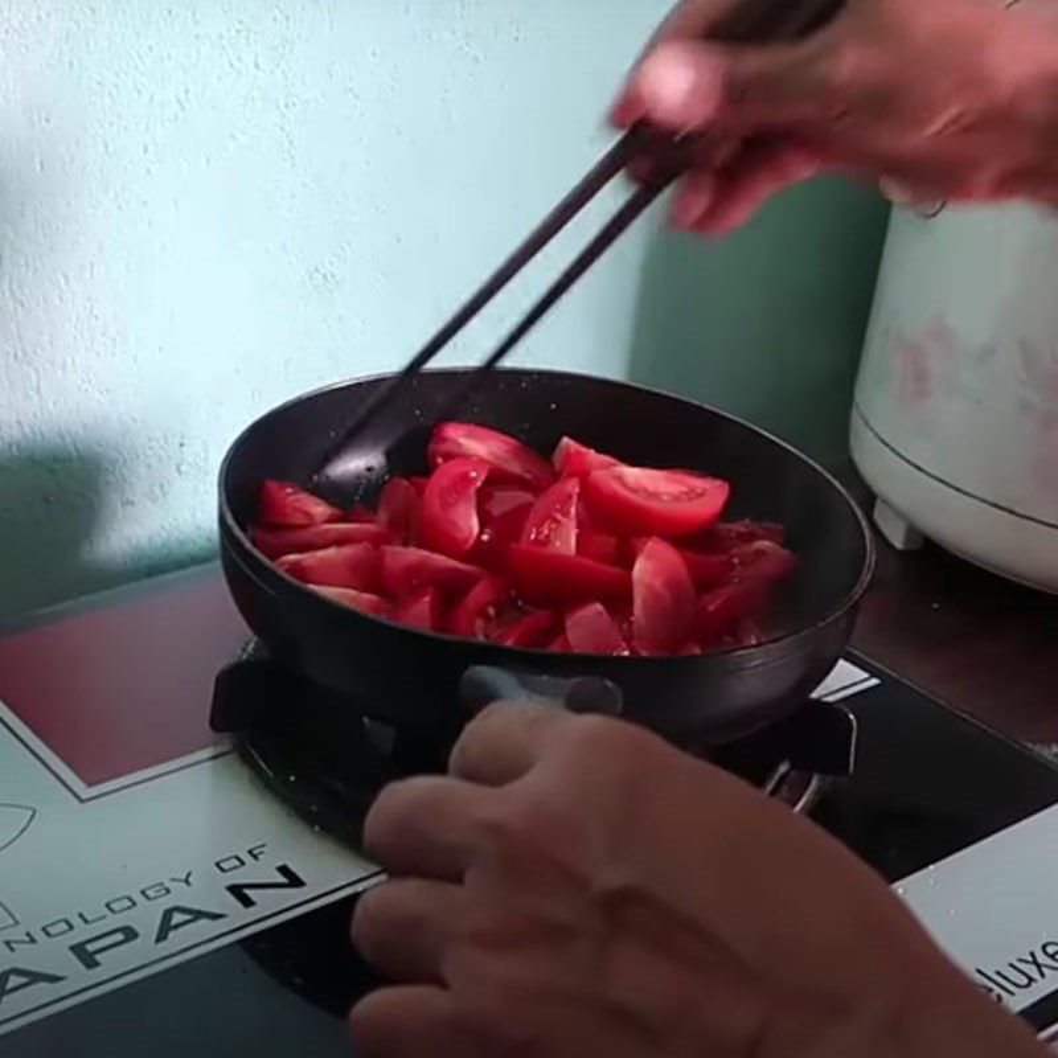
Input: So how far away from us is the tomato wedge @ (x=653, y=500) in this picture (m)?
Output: 1.088 m.
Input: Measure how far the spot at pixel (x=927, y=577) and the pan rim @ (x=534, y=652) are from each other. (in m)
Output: 0.400 m.
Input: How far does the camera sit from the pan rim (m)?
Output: 0.925 m.
